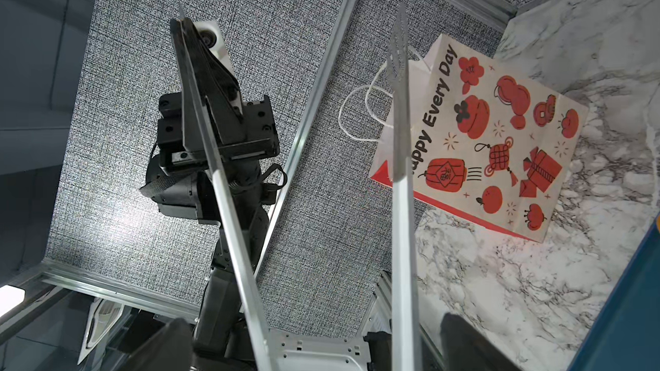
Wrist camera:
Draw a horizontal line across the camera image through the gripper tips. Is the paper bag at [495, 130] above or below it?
above
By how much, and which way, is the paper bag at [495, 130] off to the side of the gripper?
25.7 cm right
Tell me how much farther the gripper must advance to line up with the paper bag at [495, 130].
approx. 30.8 cm
